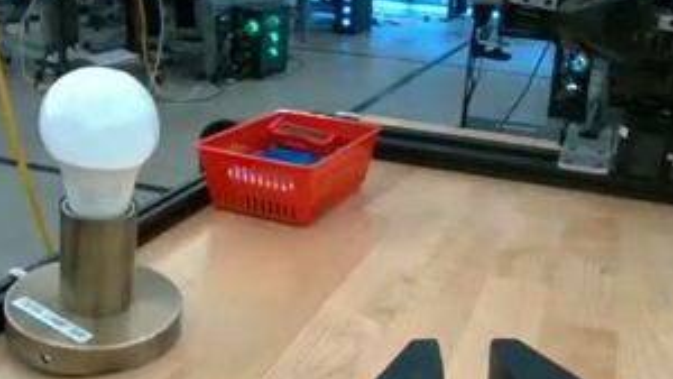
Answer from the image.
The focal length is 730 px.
In this image, the depth of the point at [25, 227] is roughly 2.64 meters.
Measured from the camera, the point at [142, 93] is 0.40 meters away.
Taking the point at [245, 373] as the reference, the point at [220, 202] is farther away by 0.22 meters.
The distance between the camera and the point at [43, 7] comes out to 4.04 meters.
Between the point at [232, 30] and the point at [25, 227], the distance is 1.95 meters.
From where the picture was taken, the point at [232, 30] is about 4.21 meters away.
From the point at [220, 202] to the point at [142, 54] it is 3.41 meters.
The point at [142, 54] is at a depth of 3.84 meters.
